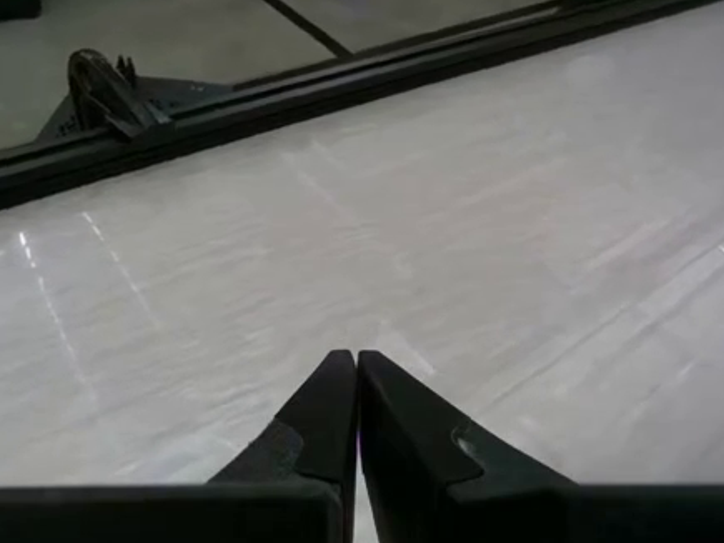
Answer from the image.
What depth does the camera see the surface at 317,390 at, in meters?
Approximately 0.086 meters.
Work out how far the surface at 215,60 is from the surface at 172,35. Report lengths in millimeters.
Approximately 256 millimeters.
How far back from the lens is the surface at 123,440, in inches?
Approximately 7.2 inches.
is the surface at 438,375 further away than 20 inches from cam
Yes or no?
No.
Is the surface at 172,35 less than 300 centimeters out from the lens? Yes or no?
Yes.
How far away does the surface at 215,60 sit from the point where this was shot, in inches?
Approximately 76.8 inches.
